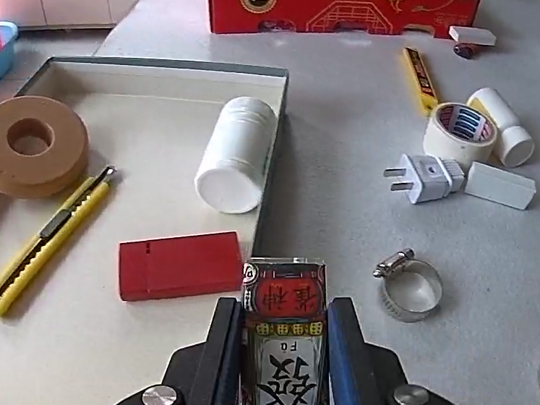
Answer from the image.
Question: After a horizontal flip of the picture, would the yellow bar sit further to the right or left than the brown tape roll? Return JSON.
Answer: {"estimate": "left"}

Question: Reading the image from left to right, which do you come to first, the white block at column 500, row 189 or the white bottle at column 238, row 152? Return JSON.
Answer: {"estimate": "the white bottle"}

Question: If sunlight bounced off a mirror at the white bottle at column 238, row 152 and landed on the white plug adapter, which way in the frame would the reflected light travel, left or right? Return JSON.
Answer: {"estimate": "right"}

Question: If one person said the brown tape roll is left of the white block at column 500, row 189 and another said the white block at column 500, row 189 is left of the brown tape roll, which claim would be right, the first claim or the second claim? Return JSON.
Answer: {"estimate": "the first claim"}

